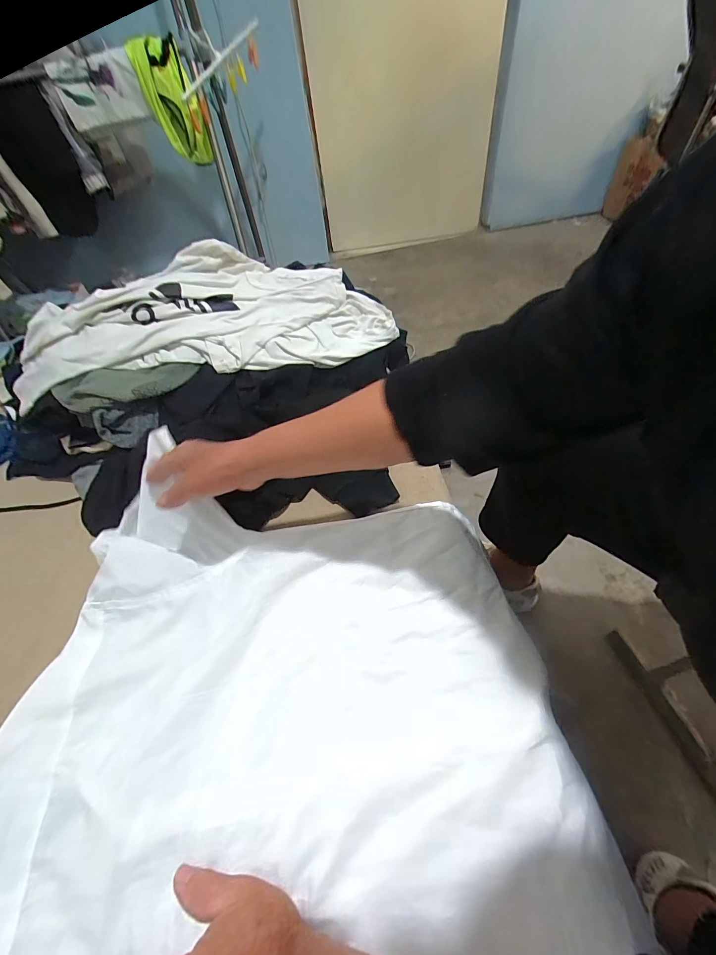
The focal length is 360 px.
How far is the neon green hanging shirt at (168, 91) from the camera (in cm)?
104.4
